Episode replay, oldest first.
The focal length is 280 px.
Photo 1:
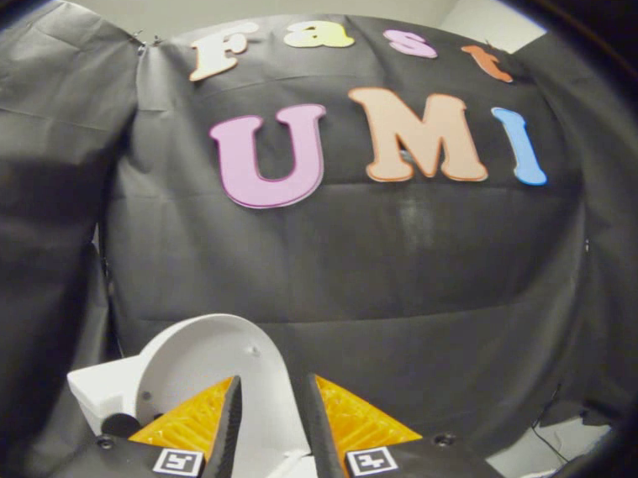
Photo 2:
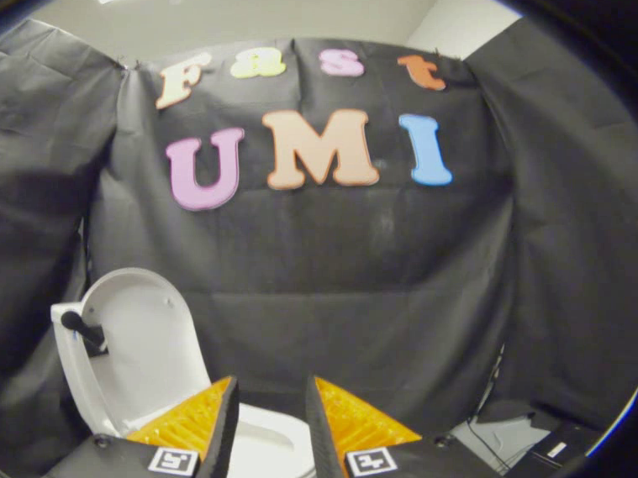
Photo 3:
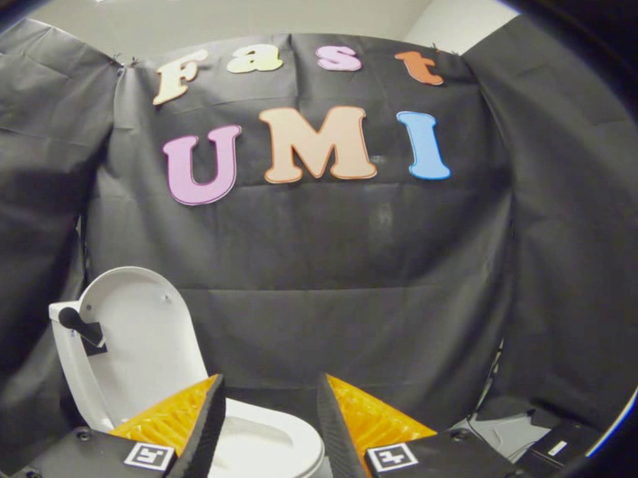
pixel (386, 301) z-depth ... 80.9 cm.
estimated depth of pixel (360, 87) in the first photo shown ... 62.8 cm.
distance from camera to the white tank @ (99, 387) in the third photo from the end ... 19.7 cm.
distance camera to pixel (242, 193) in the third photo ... 82.5 cm.
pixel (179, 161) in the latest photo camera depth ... 83.7 cm.
